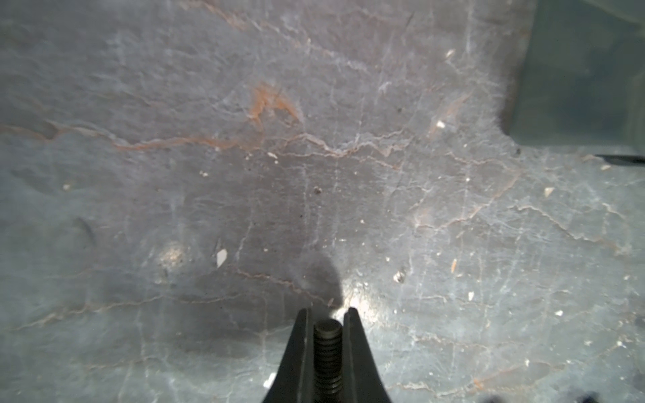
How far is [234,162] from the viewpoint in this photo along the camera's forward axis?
0.09 meters

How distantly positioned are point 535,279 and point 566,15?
0.13 metres

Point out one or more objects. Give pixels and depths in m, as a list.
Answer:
- short black screw (328,352): 0.072 m
- organiser box (575,87): 0.111 m

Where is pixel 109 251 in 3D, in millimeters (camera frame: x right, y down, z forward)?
(-78, 19, 80)

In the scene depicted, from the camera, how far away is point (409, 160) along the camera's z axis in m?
0.10

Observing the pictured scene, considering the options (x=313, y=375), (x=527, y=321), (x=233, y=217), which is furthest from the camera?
(x=527, y=321)

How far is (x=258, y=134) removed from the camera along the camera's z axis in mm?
85

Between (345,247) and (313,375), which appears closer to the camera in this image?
(313,375)

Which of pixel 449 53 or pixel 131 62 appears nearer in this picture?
pixel 131 62

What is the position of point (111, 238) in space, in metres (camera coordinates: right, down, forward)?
(-0.076, 0.015, 0.080)

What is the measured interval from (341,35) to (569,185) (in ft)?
0.47

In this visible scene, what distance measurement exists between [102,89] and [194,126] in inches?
1.10

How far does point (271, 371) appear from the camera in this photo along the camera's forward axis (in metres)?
0.10

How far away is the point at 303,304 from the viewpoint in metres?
0.10

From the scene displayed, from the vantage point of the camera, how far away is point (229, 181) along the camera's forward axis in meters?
0.09

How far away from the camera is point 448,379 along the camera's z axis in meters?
0.13

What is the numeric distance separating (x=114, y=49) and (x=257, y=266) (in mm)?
84

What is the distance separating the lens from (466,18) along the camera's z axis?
9.6cm
